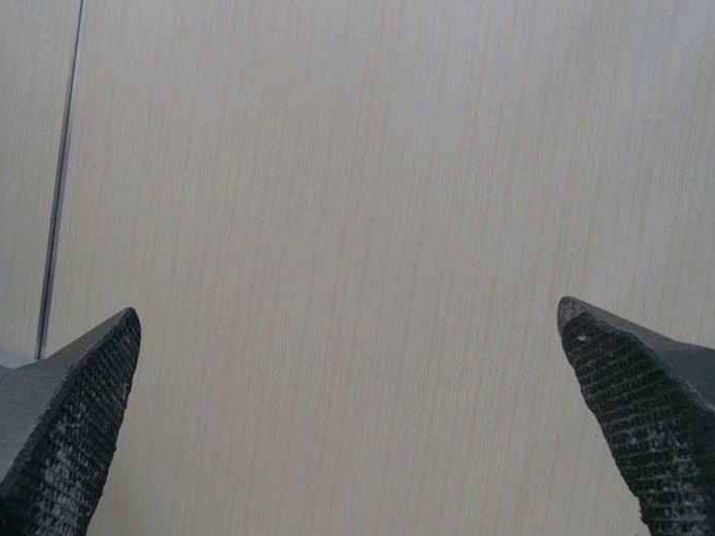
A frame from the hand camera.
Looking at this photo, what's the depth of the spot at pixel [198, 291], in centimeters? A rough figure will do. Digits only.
93
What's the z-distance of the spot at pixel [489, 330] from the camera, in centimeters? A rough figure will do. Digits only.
85
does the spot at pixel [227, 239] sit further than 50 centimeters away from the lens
yes
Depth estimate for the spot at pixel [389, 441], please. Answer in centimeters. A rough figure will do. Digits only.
88
